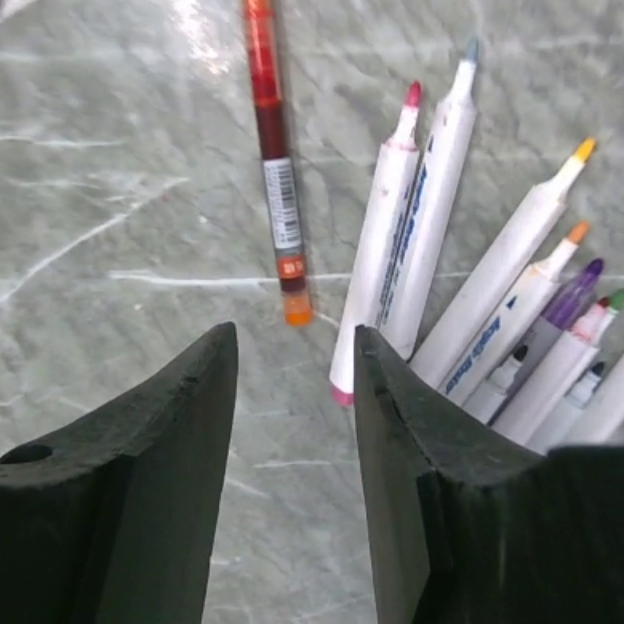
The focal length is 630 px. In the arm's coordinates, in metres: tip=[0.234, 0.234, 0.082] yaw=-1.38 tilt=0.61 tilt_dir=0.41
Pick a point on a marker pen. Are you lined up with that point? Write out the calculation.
Marker pen: pixel (396, 160)
Going straight down, the gripper lands at: (335, 256)
Offset right in the image: about 0.021 m
Offset up in the image: about 0.035 m
Image right, in the arm's axes = (cos(yaw), sin(yaw)) = (cos(-1.38), sin(-1.38)) = (0.190, -0.982)
Image up, in the arm's axes = (-sin(yaw), cos(yaw)) = (0.982, 0.190)
Move = offset right * image right + offset up * image up = 0.021 * (0.190, -0.982) + 0.035 * (0.982, 0.190) = (0.038, -0.014) m
Goal = tip + move = (0.234, 0.234) + (0.038, -0.014) = (0.272, 0.220) m
Distance to move = sqrt(0.038^2 + (-0.014)^2) = 0.040 m
Lined up (within 0.02 m)? 0.040 >= 0.02, so no
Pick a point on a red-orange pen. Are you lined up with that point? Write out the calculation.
Red-orange pen: pixel (261, 42)
Going straight down, the gripper lands at: (335, 256)
Offset right in the image: about -0.021 m
Offset up in the image: about 0.070 m
Image right, in the arm's axes = (cos(yaw), sin(yaw)) = (cos(-1.38), sin(-1.38)) = (0.190, -0.982)
Image up, in the arm's axes = (-sin(yaw), cos(yaw)) = (0.982, 0.190)
Move = offset right * image right + offset up * image up = -0.021 * (0.190, -0.982) + 0.070 * (0.982, 0.190) = (0.065, 0.034) m
Goal = tip + move = (0.234, 0.234) + (0.065, 0.034) = (0.299, 0.268) m
Distance to move = sqrt(0.065^2 + 0.034^2) = 0.073 m
Lined up (within 0.02 m)? 0.073 >= 0.02, so no
